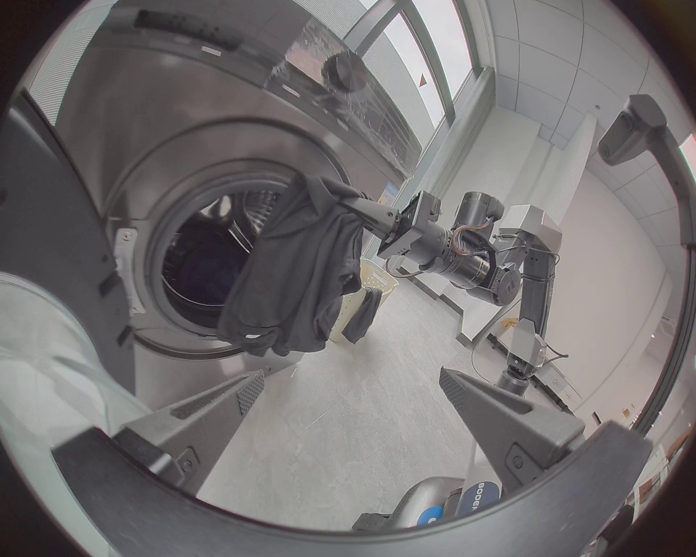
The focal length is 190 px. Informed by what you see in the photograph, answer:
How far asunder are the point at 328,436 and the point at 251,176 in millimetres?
731

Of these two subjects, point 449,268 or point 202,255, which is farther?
point 202,255

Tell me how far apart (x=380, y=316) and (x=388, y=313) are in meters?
0.139

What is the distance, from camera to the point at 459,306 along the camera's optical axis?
237.7 centimetres

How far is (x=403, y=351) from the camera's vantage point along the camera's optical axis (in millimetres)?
1128

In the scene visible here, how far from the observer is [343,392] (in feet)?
2.285

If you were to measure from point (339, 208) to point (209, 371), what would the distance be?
45.8 cm

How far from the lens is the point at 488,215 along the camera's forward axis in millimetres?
205

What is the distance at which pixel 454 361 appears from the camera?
4.303 feet

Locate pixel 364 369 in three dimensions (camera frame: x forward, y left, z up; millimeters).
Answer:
(858, -81, -446)

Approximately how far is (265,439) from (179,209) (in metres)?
0.611

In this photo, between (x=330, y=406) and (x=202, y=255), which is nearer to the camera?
(x=202, y=255)

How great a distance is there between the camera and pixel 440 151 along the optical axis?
1605 millimetres

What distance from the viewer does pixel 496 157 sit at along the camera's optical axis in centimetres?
163.8

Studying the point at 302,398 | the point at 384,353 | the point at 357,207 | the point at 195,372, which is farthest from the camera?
the point at 384,353

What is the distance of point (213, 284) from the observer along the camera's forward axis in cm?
40.1

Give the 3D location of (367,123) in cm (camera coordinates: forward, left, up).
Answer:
(23.9, -3.0, 23.7)

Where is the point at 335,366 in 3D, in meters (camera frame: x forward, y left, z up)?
(0.797, 0.053, -0.399)

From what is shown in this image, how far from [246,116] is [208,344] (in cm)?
39.0

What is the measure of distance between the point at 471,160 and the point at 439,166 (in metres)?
0.656

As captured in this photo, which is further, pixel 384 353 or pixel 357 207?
pixel 384 353

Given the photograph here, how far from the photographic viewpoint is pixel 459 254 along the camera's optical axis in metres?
0.203

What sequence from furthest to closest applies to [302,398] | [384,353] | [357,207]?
1. [384,353]
2. [302,398]
3. [357,207]
